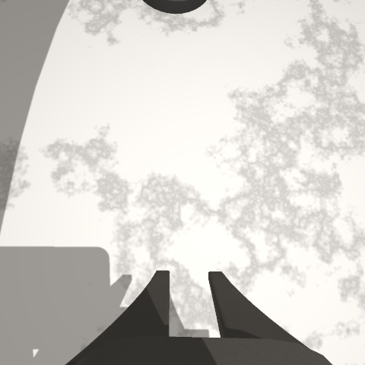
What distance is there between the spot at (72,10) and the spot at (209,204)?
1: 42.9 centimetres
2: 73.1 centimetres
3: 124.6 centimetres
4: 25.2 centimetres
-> 4: 25.2 centimetres
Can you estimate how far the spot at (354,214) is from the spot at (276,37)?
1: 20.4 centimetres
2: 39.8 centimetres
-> 1: 20.4 centimetres
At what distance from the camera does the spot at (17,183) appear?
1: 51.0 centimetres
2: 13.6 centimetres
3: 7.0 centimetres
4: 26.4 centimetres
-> 4: 26.4 centimetres
